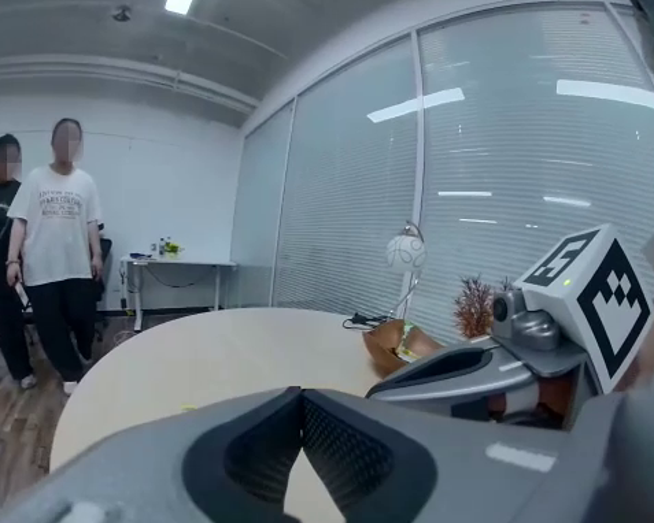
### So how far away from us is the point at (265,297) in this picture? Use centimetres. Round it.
174 cm

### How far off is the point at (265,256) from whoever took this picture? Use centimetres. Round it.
179 cm

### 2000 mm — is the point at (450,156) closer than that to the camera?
yes

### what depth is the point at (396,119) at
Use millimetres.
1006 mm

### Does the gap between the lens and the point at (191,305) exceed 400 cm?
no

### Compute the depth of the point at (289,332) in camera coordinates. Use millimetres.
613 mm

